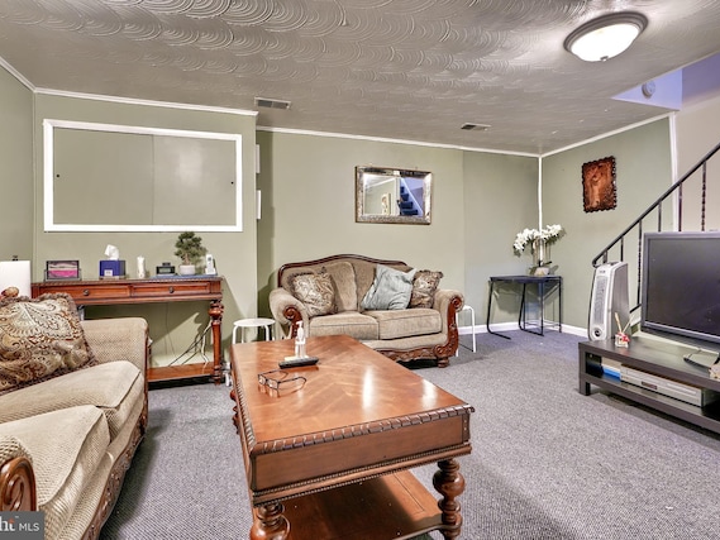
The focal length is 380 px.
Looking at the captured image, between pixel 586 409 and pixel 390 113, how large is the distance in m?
3.03

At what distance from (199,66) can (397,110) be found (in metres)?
1.79

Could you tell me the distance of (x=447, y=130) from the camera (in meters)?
4.33

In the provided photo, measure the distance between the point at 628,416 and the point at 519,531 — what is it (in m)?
1.54

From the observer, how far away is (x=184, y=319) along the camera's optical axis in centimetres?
361

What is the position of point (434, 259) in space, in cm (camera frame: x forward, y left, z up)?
(489, -97, 13)

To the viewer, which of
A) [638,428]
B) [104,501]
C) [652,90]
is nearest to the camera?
[104,501]

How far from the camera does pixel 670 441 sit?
213 cm

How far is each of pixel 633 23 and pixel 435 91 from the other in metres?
1.40

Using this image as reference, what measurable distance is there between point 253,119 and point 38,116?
1.73 meters

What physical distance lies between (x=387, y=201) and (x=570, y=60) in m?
2.35

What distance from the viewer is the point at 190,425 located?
7.86 feet

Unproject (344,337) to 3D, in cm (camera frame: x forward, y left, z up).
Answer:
(248, 10, -44)

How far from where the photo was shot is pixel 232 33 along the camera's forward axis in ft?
7.81

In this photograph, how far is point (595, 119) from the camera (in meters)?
4.01

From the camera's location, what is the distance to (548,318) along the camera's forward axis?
17.6ft

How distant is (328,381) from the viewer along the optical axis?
63.8 inches

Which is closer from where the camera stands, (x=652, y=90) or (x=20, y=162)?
(x=20, y=162)

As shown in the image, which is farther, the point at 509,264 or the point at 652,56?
the point at 509,264

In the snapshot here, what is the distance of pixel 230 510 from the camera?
1592 mm

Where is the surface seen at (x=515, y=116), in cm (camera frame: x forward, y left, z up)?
(391, -161, 158)

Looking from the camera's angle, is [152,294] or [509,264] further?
[509,264]

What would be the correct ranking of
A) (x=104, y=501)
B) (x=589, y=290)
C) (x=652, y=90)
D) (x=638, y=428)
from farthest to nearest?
(x=589, y=290), (x=652, y=90), (x=638, y=428), (x=104, y=501)
